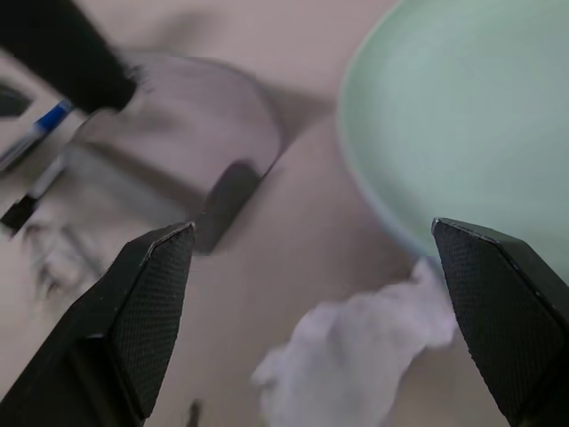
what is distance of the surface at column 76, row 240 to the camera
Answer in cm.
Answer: 25 centimetres
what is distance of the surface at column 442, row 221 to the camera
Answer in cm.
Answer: 10 centimetres
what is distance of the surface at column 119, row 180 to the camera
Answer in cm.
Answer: 22 centimetres
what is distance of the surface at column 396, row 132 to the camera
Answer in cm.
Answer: 18 centimetres
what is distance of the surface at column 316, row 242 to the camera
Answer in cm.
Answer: 17 centimetres
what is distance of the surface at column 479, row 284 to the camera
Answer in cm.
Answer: 8 centimetres
